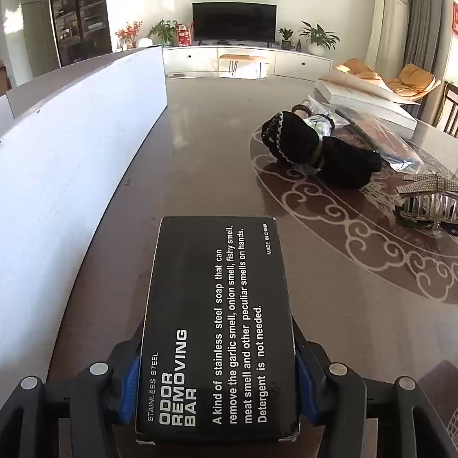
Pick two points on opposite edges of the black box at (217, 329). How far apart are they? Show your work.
True span ≈ 5.9 cm
Edge pixels: (143, 329), (292, 329)
Apparent span = 292 - 143 = 149 px
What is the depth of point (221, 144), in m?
0.25
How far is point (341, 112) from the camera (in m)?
0.31
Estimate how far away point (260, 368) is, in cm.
8.3
